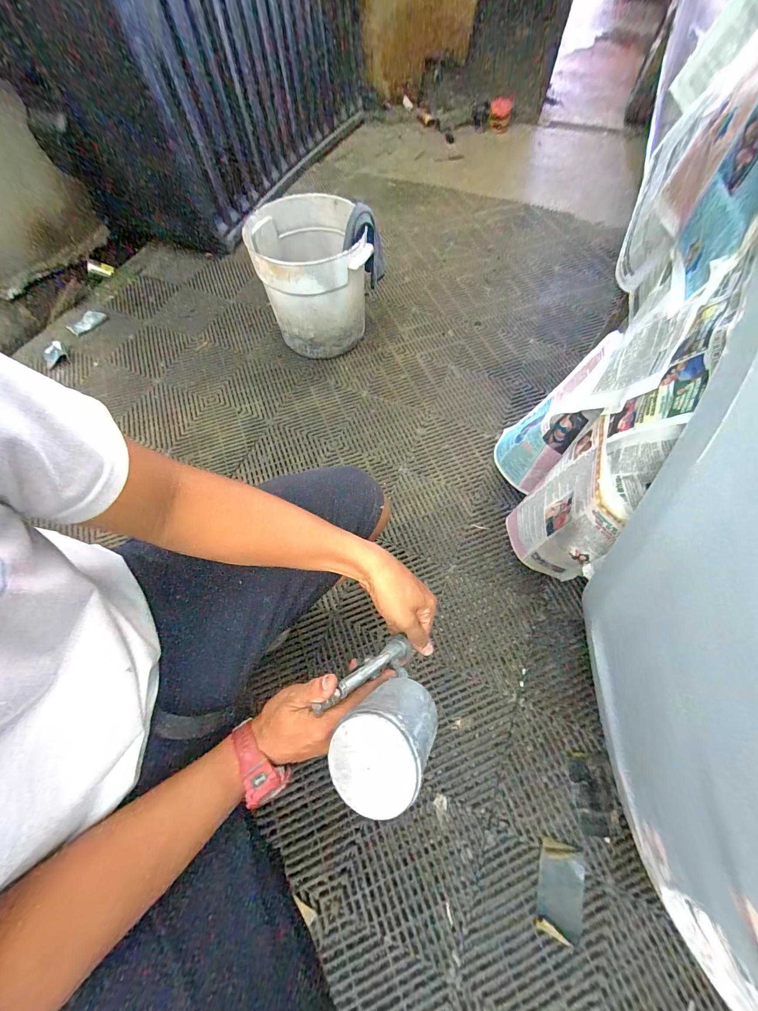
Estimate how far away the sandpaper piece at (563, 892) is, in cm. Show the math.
Edges: (563, 844), (557, 941)
True size ~ 15.8 cm
Size in the image = sqrt((563 - 557)**2 + (941 - 844)**2) = 97 px
Focal length ~ 350 px
Distance = focal length * true size / size in the image = 350 * 15.8 / 97 = 57.0 cm
